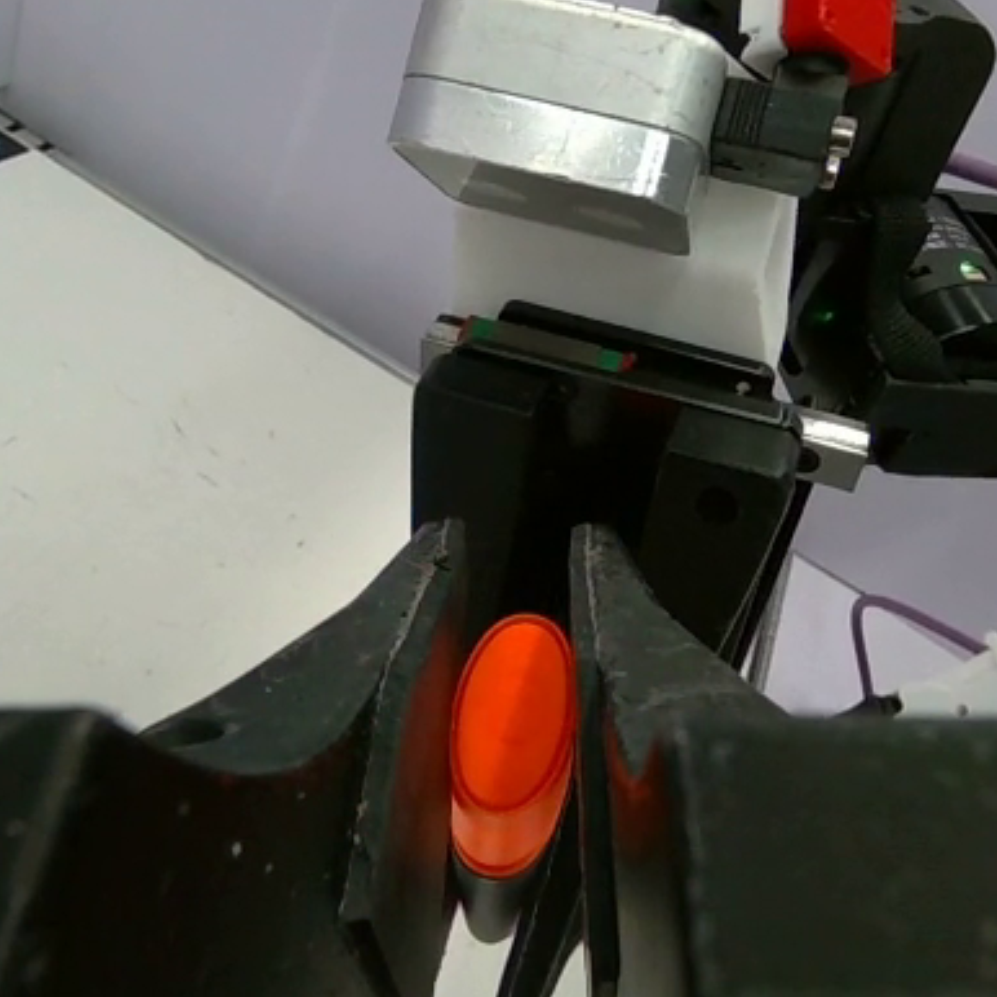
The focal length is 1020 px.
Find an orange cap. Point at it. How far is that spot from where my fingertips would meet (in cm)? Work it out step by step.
Where the fingertips would meet: at (520, 547), depth ≈ 14.9 cm
Orange cap: at (515, 696), depth ≈ 12.7 cm
Ahead = object depth − fingertip depth = 12.7 − 14.9 = -2.2 cm
Right of the fingertips ≈ 0.0 cm
Down from the fingertips ≈ 1.6 cm
Straight-line distance = √(ahead² + right² + down²) = √((-2.2)² + 0.0² + 1.6²) = 2.7 cm
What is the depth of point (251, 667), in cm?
54.4
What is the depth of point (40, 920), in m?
0.033
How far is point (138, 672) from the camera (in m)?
0.513
